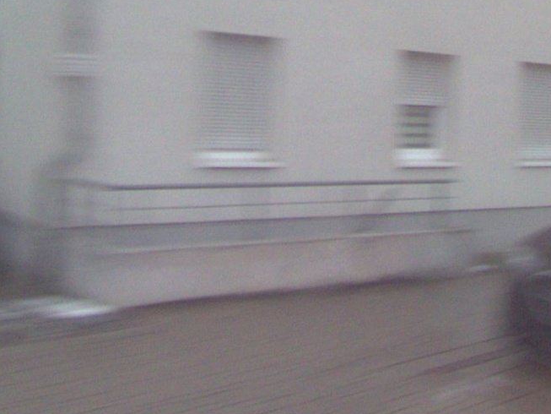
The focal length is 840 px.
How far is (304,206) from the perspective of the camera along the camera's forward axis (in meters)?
9.26

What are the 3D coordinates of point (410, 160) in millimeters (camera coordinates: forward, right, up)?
(10105, 1607, 548)

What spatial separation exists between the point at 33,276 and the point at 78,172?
3.46 feet

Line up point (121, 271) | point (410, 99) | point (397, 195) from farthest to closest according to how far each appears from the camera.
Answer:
point (410, 99) > point (397, 195) > point (121, 271)

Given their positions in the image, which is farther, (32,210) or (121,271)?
(32,210)

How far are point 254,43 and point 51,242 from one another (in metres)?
3.07

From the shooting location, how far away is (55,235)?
7.50 m

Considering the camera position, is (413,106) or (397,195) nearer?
(397,195)

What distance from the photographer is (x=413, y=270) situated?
8537 millimetres

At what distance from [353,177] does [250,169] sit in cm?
124

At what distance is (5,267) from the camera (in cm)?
830

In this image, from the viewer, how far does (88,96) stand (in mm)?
7430

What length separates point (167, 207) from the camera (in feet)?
27.3

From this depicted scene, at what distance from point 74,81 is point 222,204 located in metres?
1.99

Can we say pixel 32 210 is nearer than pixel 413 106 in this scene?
Yes

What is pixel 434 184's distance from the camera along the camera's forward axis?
410 inches

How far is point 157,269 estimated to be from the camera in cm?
691

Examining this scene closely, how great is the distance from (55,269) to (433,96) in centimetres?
528

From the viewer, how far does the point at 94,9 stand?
25.2ft

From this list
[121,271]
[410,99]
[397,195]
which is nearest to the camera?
[121,271]

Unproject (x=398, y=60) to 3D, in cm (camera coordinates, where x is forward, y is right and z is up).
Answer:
(989, 144, 167)

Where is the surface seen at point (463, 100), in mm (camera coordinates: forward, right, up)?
(10609, 2353, 1304)

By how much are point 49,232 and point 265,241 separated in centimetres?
197
